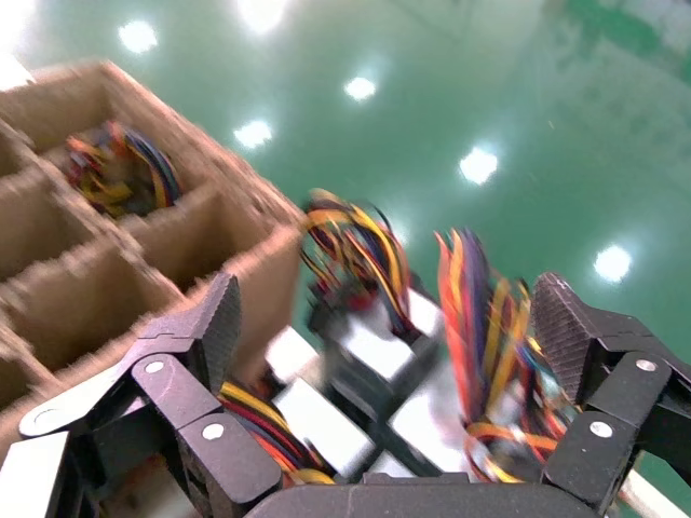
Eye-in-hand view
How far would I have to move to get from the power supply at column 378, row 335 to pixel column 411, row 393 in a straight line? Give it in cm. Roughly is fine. Approximately 5 centimetres.
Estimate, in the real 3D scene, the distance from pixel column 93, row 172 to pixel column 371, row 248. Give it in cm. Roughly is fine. Just about 24 centimetres.
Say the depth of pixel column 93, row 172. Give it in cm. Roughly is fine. 39 centimetres from the camera.
